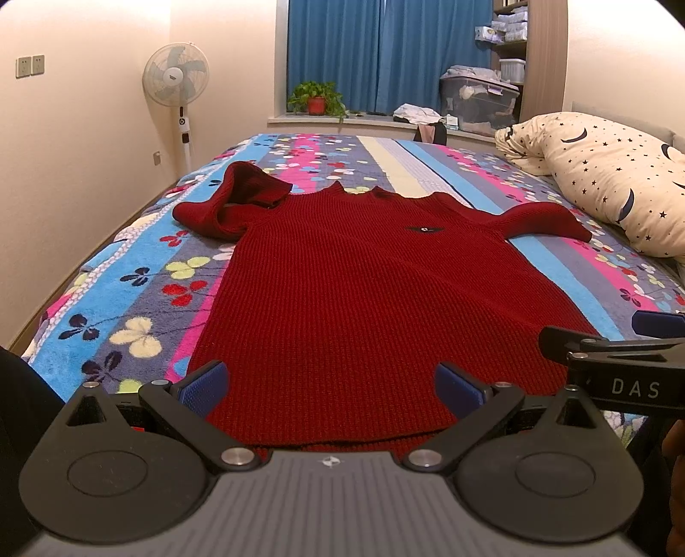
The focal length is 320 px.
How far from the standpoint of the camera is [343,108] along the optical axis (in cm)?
219.8

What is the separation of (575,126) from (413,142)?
923 millimetres

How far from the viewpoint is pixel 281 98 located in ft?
7.302

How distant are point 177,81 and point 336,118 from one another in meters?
1.174

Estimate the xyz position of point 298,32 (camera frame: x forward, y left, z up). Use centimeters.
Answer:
(214.3, 31.7, 224.3)

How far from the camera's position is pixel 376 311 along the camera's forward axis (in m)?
0.374

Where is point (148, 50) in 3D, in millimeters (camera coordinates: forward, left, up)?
(1404, 1236, 1566)

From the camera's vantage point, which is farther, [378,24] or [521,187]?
[378,24]

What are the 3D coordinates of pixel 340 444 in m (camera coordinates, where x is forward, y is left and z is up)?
(0.240, -0.005, -0.130)

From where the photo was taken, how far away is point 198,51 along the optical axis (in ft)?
4.774

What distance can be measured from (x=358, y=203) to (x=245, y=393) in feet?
1.694

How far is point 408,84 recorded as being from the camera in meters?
2.391

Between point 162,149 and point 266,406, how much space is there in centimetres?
231.0

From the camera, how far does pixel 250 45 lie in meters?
1.708

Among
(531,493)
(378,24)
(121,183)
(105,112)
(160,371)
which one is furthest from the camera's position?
(378,24)

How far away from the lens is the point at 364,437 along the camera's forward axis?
0.797 feet

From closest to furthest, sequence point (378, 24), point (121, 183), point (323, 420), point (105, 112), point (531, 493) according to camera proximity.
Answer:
point (531, 493) < point (323, 420) < point (105, 112) < point (121, 183) < point (378, 24)

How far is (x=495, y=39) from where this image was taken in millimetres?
1960

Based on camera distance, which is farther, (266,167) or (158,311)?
(266,167)

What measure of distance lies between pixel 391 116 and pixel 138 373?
2.752 metres

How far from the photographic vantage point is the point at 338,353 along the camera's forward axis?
0.320 m

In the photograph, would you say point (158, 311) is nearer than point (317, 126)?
Yes

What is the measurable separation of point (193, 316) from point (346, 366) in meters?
0.198
